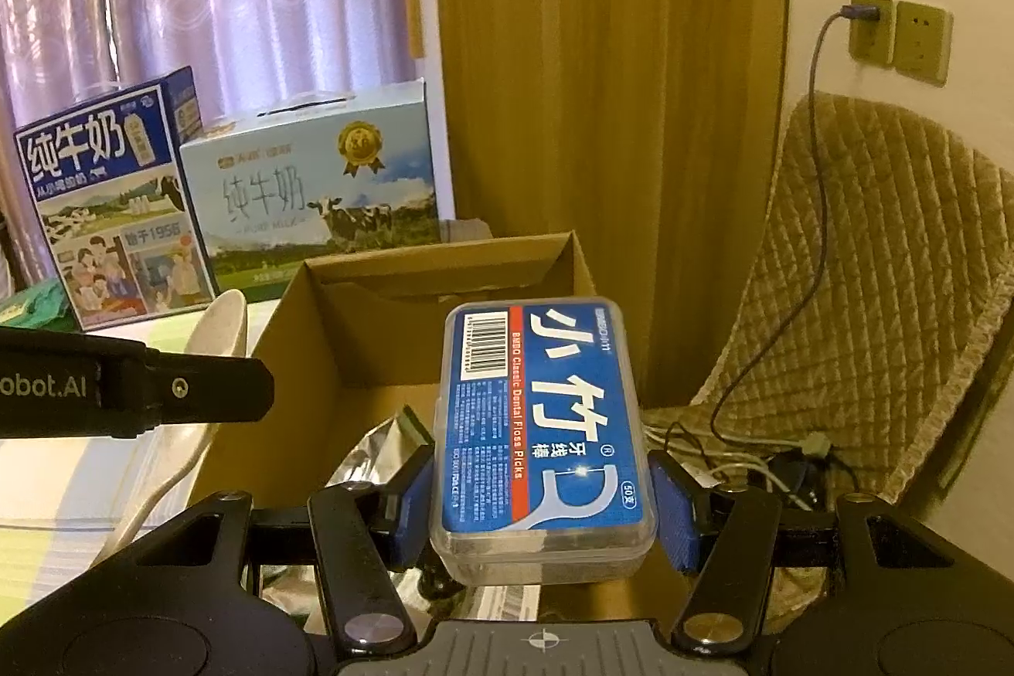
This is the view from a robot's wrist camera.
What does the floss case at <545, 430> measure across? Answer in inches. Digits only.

1.9

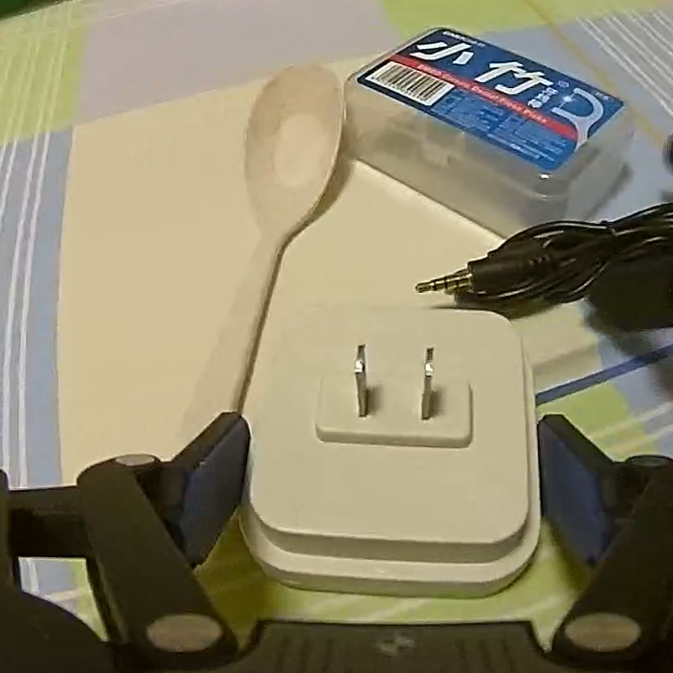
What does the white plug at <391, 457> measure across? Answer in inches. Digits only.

2.2

